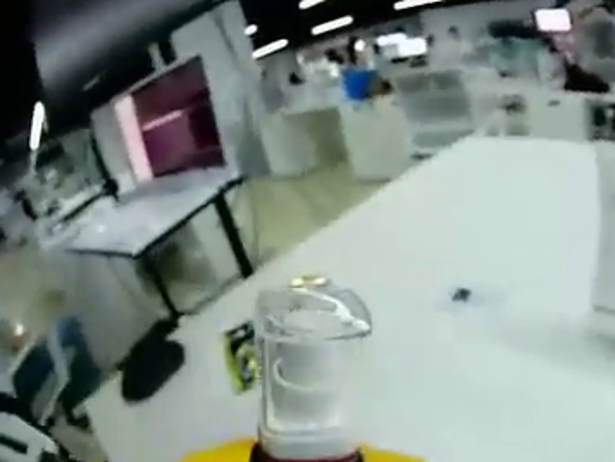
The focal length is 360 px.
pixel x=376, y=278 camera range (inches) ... 18.5
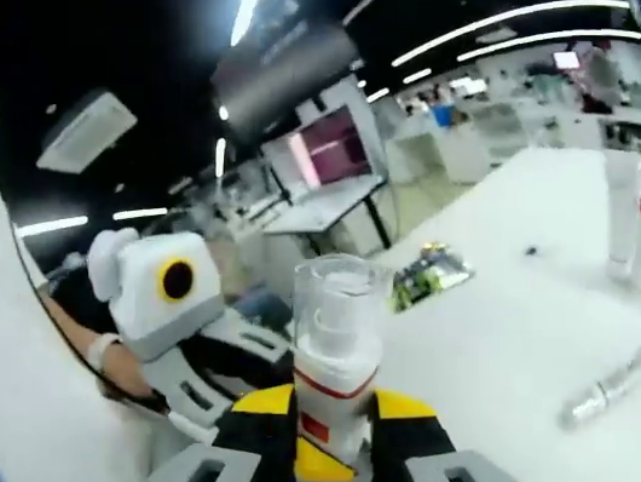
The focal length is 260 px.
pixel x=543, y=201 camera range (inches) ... 17.0
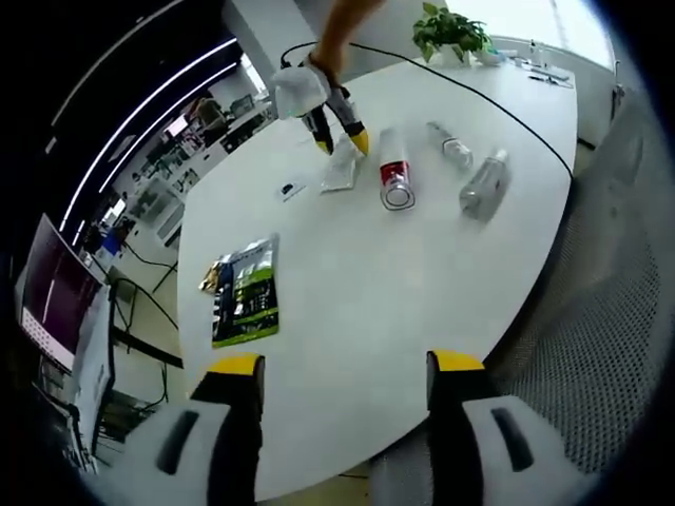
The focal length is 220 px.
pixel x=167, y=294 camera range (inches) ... 75.1
